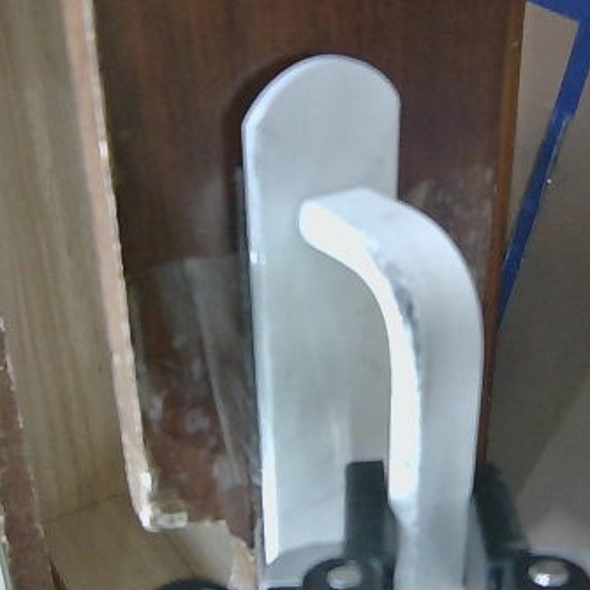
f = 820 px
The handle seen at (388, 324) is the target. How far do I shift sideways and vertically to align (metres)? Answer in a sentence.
Aligning the claw with the handle seen at (388, 324) in the gripper's own frame takes 0.007 m to the left and 0.042 m up.
